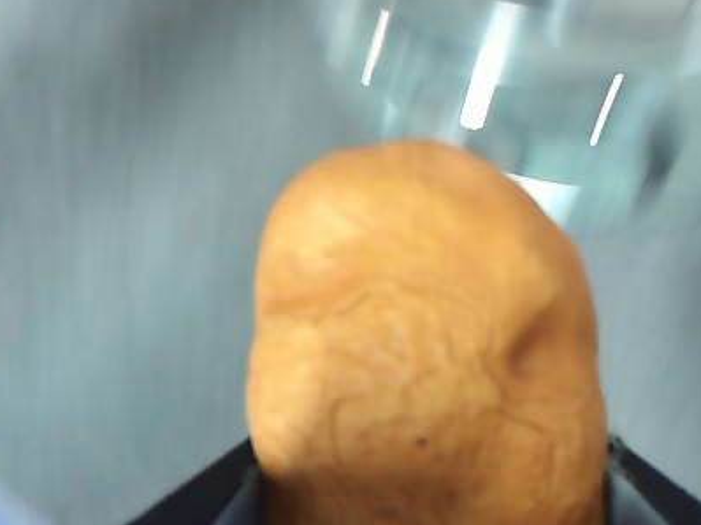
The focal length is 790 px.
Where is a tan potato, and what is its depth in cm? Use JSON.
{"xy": [424, 397], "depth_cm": 9.6}
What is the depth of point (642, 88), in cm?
21.1
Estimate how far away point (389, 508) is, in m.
0.10
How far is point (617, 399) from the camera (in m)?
0.31
